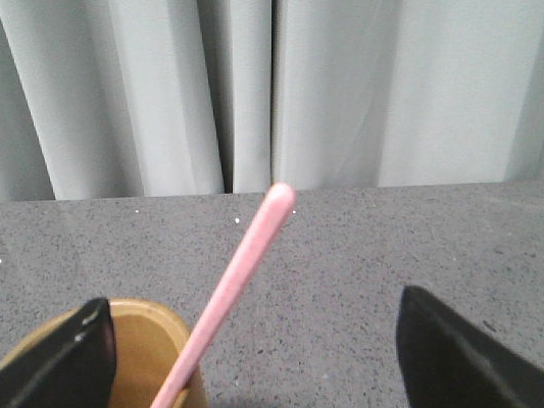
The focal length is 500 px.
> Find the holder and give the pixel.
(x=149, y=367)
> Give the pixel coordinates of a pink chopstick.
(x=226, y=302)
